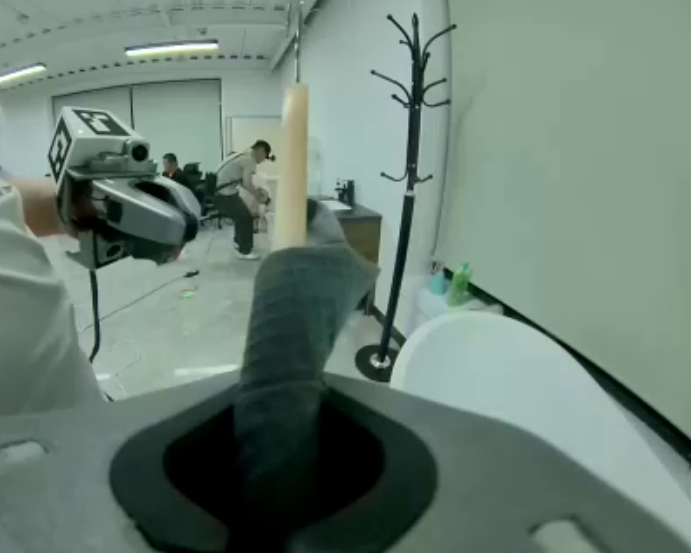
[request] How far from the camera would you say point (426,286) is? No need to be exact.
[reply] 1.5 metres, roughly.
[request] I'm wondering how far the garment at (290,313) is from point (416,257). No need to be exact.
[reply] The distance is about 1.5 metres.
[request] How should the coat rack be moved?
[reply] Hold the pole and keep it upright.
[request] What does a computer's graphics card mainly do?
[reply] Renders images for display
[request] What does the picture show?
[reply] A gripper-mounted camera views a bright room with a black coat rack, a white tub-like object, another handheld device and people in the background.
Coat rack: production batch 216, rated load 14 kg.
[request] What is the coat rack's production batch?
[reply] Batch 216
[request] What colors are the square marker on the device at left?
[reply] Black-and-white
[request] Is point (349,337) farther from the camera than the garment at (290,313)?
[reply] yes
